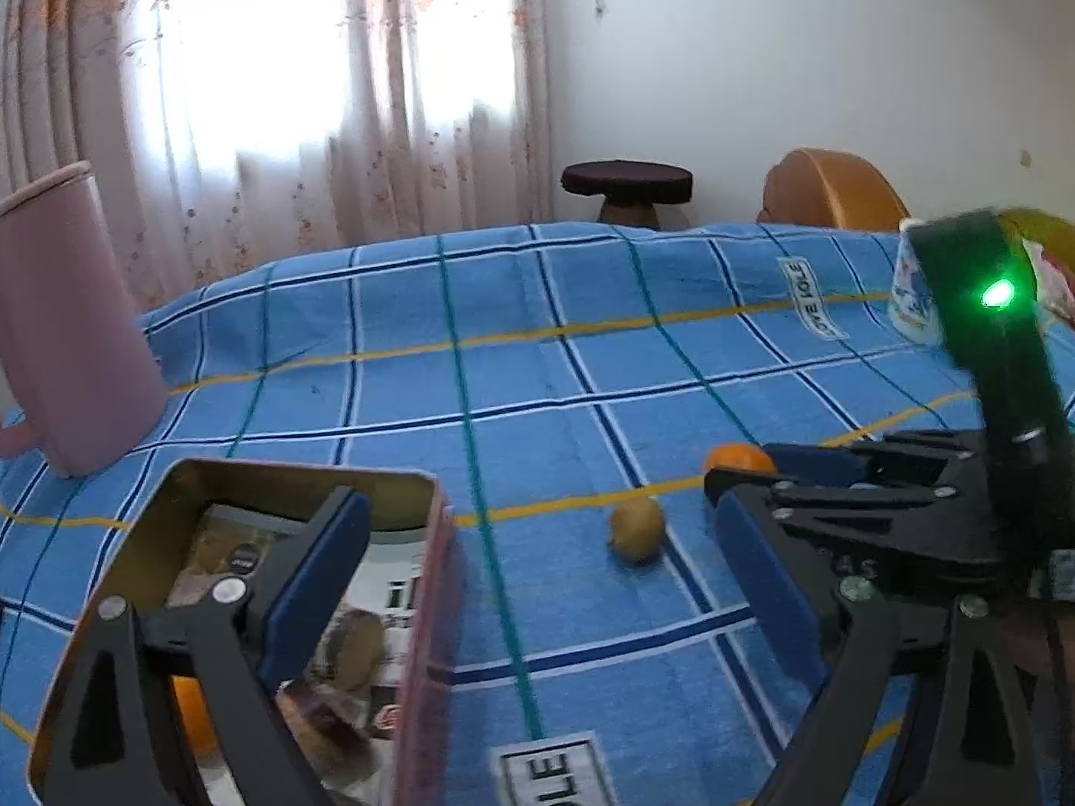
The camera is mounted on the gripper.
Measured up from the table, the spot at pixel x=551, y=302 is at 2.1 cm.
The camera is 17.6 cm above the table.
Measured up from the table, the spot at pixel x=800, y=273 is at 3.3 cm.
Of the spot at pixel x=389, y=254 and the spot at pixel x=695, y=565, the spot at pixel x=695, y=565 is lower.
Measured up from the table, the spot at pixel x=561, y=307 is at 1.8 cm.
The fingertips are 7.6 cm off the table.
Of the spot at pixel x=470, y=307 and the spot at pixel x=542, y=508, the spot at pixel x=542, y=508 is lower.
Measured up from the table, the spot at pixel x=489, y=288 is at 3.2 cm.
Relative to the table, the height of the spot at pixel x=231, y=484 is 2.9 cm.
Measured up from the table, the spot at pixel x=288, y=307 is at 3.7 cm.
